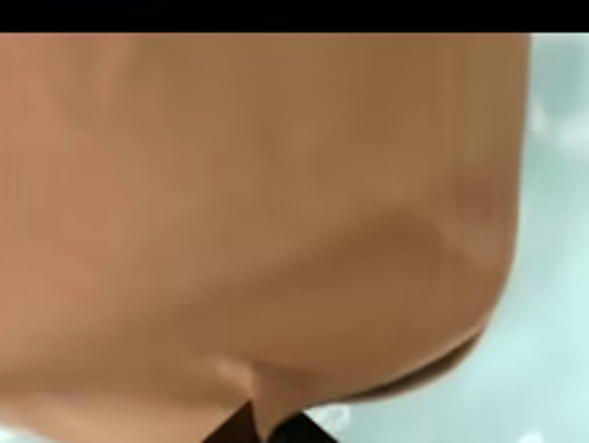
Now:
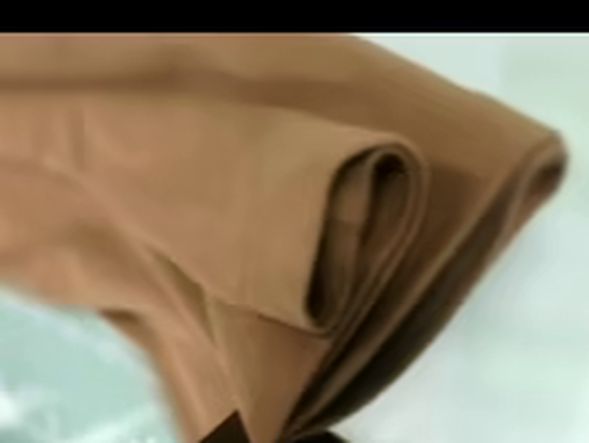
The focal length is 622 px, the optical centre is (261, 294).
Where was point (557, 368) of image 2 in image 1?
out of view
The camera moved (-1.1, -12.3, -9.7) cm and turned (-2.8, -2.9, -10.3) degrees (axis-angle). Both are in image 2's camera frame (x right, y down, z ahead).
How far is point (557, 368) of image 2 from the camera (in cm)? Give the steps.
Same point in image 1: out of view, so can't triangulate
Depth by eye ≈ 20.3 cm
